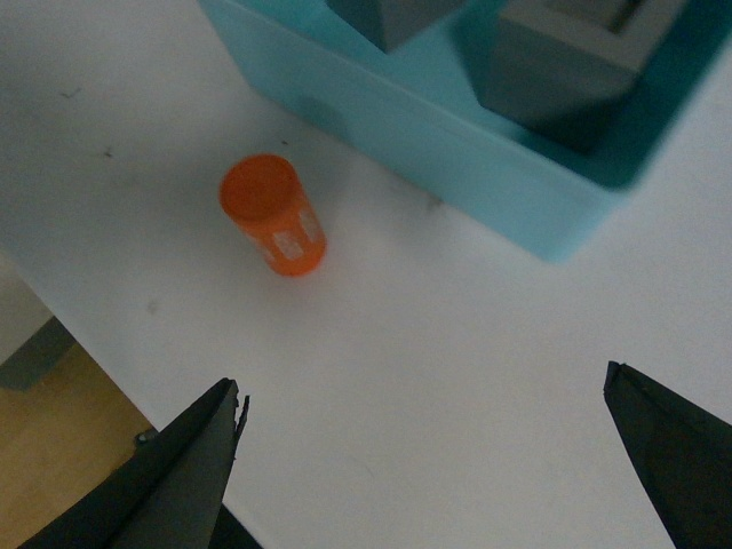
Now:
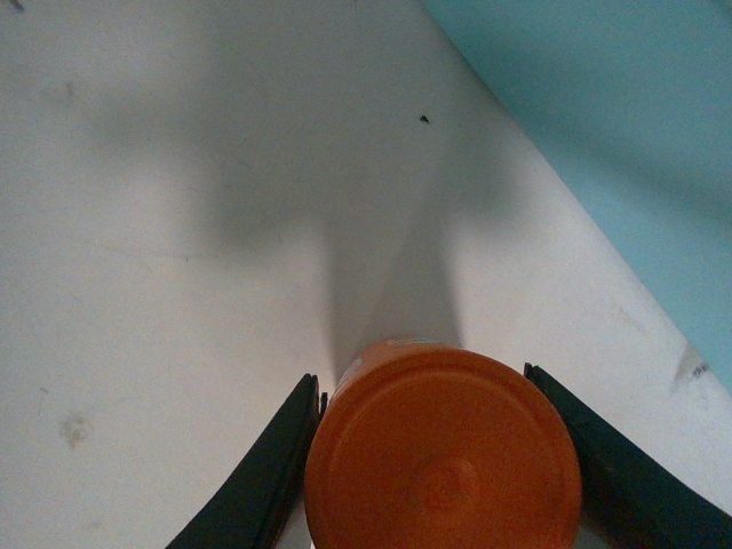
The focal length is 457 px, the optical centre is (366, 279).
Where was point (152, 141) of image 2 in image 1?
[170, 184]
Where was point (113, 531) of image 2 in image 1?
[177, 347]
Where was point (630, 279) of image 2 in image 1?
[393, 178]
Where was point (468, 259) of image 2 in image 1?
[317, 191]
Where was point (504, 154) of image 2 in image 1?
[324, 147]
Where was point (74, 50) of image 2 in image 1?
[133, 161]
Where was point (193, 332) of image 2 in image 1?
[200, 252]
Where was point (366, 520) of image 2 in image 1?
[239, 207]
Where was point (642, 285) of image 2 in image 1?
[398, 178]
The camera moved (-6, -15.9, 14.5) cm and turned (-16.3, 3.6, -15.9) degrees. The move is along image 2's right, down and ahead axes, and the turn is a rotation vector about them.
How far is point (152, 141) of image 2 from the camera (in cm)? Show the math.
Same point in image 1: (170, 184)
Lens distortion: small
Corrected for the turn = (170, 184) rotated by (16.3, -3.6, 15.9) degrees = (166, -34)
Shift in y = -34 - 141 = -175 px
Pixels from centre = -34 - 279 = -313 px
Depth = (focal length * move down - pixels from centre * move ahead) / shift = (457 * (-15.9) - (-313) * 14.5) / (-175) = (-7266.3 - (-4538.5)) / (-175) = -2727.8 / (-175) = 15.6 cm
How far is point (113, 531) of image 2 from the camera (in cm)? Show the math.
Same point in image 1: (177, 347)
Lens distortion: small
Corrected for the turn = (177, 347) rotated by (16.3, -3.6, 15.9) degrees = (146, 157)
Shift in y = 157 - 531 = -374 px
Pixels from centre = 157 - 279 = -122 px
Depth = (focal length * move down - pixels from centre * move ahead) / shift = (457 * (-15.9) - (-122) * 14.5) / (-374) = (-7266.3 - (-1769)) / (-374) = -5497.3 / (-374) = 14.7 cm
